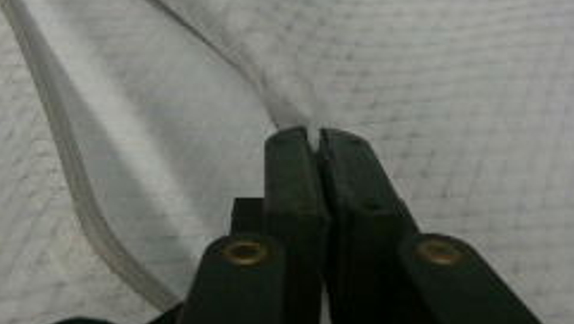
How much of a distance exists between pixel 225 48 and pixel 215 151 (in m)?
0.03

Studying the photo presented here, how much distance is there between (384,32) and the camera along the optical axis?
18.8 centimetres

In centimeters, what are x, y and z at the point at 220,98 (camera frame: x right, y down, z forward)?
(-2.1, -2.0, 16.3)

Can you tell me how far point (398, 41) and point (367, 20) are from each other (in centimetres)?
1.4

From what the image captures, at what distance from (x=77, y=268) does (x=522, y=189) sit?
140 mm

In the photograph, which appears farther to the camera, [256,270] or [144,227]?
[144,227]

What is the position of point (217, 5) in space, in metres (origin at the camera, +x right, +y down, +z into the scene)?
(-0.022, -0.049, 0.159)

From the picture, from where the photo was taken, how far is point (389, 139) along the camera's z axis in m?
0.18

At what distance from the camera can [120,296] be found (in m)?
0.13

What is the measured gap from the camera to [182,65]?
0.17 m

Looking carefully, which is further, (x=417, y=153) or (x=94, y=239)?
(x=417, y=153)

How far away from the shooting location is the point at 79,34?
0.16m

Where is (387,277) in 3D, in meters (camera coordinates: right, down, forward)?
(0.015, 0.017, 0.079)

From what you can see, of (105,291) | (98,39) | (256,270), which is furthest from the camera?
(98,39)

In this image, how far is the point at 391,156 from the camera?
17.4cm

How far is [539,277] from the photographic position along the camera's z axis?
0.17 meters

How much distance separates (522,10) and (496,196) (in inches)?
2.94

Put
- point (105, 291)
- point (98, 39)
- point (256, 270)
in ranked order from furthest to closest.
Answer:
point (98, 39)
point (105, 291)
point (256, 270)

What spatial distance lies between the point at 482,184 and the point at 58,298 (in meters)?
0.13

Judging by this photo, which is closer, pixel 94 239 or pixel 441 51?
pixel 94 239

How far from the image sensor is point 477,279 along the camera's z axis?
6.7 cm

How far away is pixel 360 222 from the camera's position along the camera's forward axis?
0.255 feet

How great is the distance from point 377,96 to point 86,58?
0.320ft
